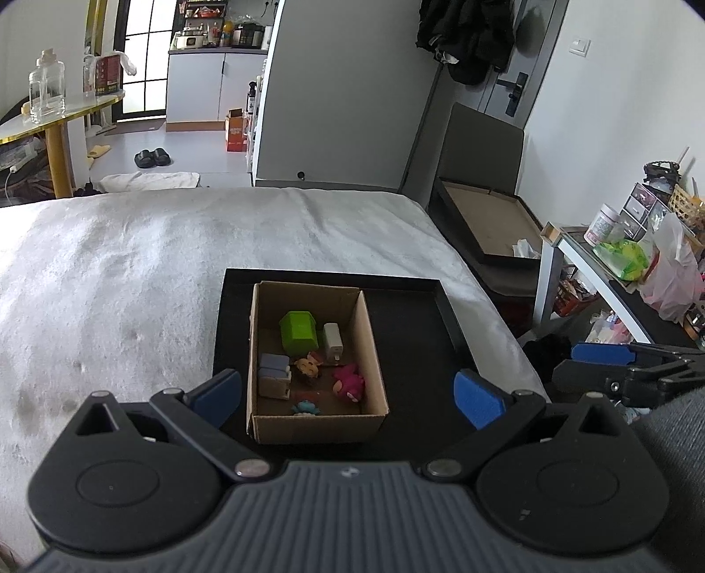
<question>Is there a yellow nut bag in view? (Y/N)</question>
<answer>N</answer>
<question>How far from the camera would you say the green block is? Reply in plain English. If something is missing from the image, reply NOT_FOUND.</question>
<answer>Estimated at 43.1 cm.</answer>
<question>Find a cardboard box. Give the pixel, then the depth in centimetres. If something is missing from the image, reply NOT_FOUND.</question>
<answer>(317, 361), 43.4 cm</answer>
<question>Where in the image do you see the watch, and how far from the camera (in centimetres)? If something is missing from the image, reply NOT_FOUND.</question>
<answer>NOT_FOUND</answer>
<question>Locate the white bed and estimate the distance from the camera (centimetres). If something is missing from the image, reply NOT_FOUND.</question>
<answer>(132, 273), 50.9 cm</answer>
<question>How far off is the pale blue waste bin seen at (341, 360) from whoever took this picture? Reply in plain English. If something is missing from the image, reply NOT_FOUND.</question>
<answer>NOT_FOUND</answer>
